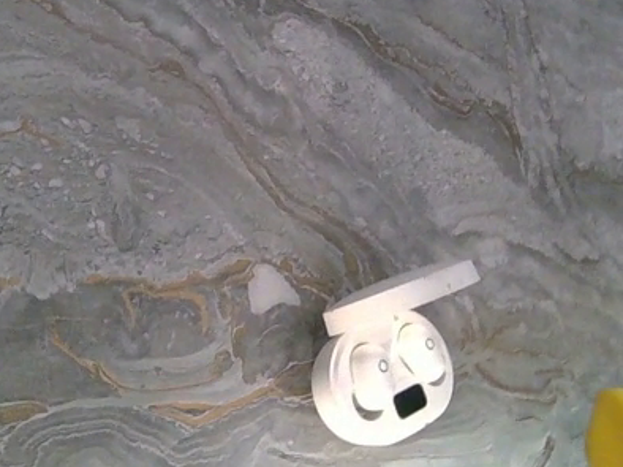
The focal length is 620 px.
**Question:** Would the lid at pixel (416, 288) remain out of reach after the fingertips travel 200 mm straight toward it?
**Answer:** no

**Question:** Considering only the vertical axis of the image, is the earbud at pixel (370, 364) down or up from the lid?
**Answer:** down

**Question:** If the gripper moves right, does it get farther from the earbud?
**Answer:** no

